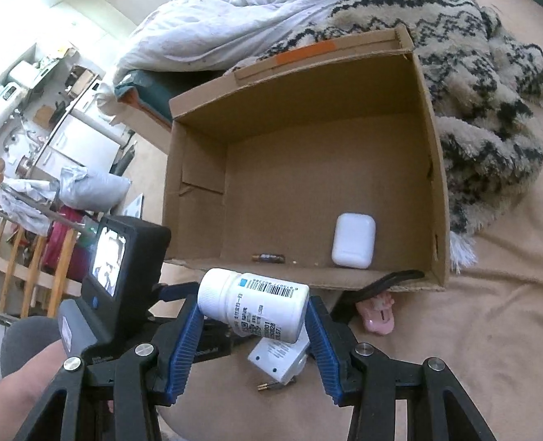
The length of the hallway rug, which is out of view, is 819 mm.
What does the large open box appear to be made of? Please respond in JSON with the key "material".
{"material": "cardboard"}

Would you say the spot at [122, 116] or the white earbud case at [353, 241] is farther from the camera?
the spot at [122, 116]

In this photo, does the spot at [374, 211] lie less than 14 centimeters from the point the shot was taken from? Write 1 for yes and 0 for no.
0

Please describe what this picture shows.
A gripper with black jaws holds a white cylindrical container with a barcode label in front of an open cardboard box on a bed-like surface, with a fluffy blanket behind it and a cluttered room to the left.

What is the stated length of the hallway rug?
819 mm

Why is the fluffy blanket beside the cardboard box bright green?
The fluffy blanket is not bright green; it is a mix of grey, black and off-white.

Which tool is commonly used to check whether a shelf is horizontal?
A spirit level

